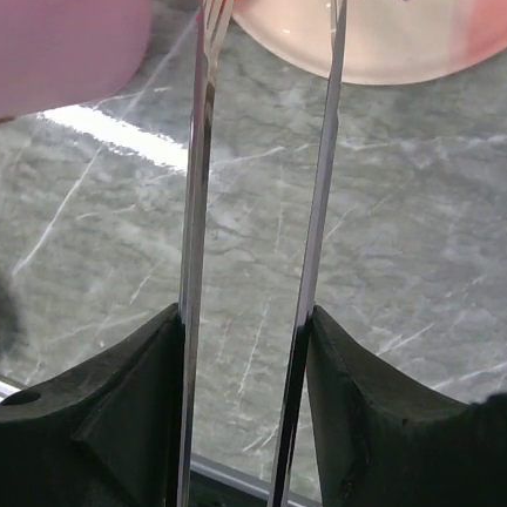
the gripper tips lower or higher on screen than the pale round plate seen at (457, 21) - lower
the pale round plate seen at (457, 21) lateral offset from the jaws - 10.2 cm right
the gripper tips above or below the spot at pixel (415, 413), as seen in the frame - above
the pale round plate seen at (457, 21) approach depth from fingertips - 15.5 cm
